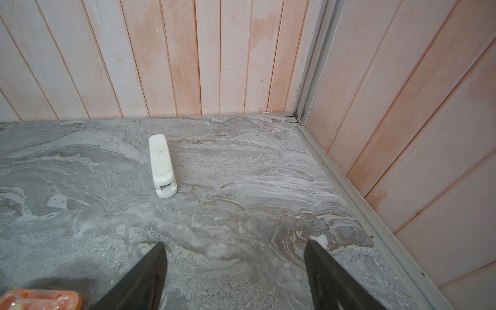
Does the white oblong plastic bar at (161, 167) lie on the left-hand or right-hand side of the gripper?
It's left for the white oblong plastic bar at (161, 167).
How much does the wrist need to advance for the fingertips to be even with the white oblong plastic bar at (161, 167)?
15.8 centimeters from the fingertips.
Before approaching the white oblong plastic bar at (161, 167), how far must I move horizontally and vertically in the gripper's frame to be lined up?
The sideways and vertical offset from the gripper's axis to the white oblong plastic bar at (161, 167) is 11.5 centimeters left and 4.5 centimeters down.
